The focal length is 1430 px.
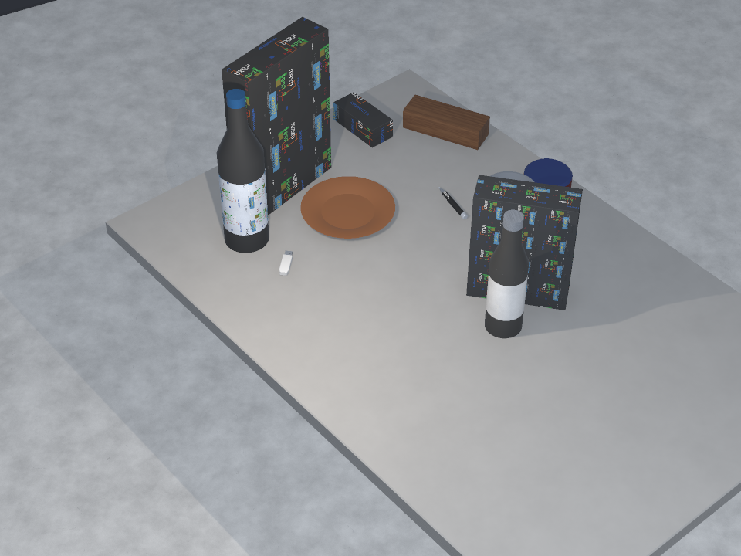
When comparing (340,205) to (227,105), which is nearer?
(227,105)

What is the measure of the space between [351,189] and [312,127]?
5.24 inches

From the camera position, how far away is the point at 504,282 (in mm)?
2173

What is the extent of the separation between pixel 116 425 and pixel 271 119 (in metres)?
0.877

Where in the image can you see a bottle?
(242, 181)

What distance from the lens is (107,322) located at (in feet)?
10.259

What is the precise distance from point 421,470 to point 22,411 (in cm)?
118.0

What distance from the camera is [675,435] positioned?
211.5 centimetres

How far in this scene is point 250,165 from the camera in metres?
2.274

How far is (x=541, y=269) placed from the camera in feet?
7.385

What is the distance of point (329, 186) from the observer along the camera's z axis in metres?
2.507

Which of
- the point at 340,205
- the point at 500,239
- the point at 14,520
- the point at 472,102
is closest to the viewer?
the point at 500,239

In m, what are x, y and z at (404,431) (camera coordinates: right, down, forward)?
(0.050, 0.228, 2.119)

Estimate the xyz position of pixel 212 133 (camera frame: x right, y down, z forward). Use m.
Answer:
(-0.400, -0.367, 3.611)

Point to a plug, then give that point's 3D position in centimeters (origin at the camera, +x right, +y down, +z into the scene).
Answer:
(285, 262), at (-14.0, -2.5, 236.8)

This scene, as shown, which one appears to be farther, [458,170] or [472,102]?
[472,102]

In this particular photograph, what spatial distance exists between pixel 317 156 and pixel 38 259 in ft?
3.384

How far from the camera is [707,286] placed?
2.344m

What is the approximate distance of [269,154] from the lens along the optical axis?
2386 mm
